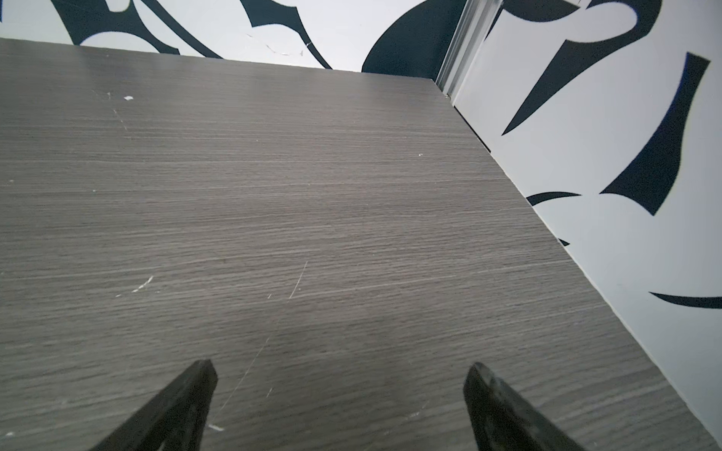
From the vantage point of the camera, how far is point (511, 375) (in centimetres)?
16.0

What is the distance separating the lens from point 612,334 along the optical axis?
198 millimetres

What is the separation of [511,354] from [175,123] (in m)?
0.339

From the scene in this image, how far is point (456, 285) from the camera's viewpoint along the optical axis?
0.193 metres

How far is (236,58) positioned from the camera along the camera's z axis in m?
0.371

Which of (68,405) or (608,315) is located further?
(608,315)

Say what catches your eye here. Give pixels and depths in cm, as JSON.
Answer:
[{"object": "grey wood-grain table", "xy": [271, 194], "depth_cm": 21.1}]

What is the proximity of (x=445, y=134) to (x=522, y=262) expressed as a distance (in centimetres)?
18.2

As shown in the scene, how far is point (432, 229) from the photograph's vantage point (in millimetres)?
224

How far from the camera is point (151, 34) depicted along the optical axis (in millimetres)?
332

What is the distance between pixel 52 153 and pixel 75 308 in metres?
0.149

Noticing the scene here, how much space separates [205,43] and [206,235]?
321mm

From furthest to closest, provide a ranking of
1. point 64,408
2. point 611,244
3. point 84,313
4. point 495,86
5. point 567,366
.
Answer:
1. point 495,86
2. point 611,244
3. point 567,366
4. point 84,313
5. point 64,408

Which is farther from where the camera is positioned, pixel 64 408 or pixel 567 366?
pixel 567 366

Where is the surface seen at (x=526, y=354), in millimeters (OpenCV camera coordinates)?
(107, 79, 171)

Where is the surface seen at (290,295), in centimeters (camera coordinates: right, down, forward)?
(-4.5, 4.2, 16.1)

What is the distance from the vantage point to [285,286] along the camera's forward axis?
0.540ft

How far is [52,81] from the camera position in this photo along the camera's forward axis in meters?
0.257
